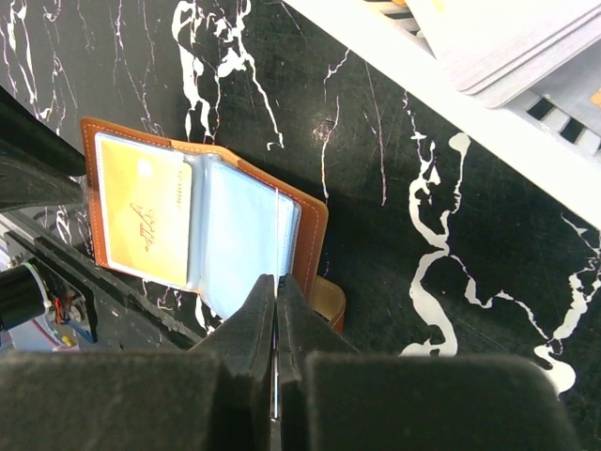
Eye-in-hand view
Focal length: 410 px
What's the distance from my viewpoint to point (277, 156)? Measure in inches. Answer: 7.7 in
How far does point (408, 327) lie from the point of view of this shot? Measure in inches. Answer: 7.2 in
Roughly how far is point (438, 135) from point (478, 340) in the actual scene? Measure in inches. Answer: 3.3 in
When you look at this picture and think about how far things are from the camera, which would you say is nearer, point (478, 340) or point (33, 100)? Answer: point (478, 340)
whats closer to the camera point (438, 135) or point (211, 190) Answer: point (438, 135)
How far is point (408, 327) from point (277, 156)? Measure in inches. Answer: 3.9 in
